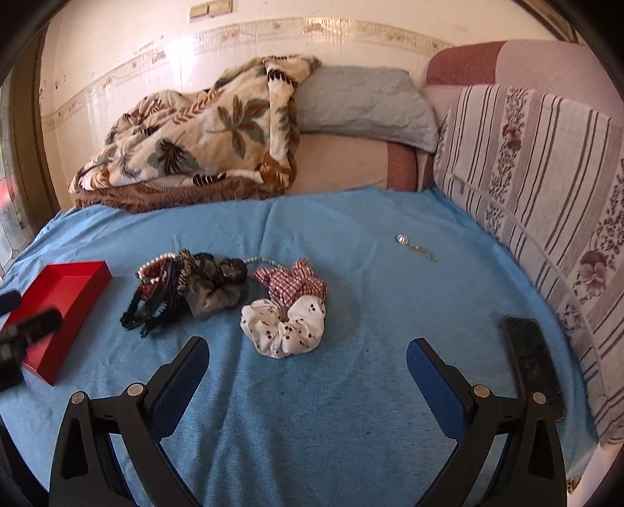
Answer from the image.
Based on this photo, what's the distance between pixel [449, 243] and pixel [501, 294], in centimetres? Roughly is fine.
Approximately 14 cm.

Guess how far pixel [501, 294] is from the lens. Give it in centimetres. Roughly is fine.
Pixel [501, 294] sits about 28 cm away.

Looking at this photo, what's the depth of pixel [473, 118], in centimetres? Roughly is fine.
Looks like 35 cm.

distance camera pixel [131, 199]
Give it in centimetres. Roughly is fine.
Approximately 53 cm.

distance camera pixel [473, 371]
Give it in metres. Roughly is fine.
0.19 m.

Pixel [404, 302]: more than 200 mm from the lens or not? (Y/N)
Y

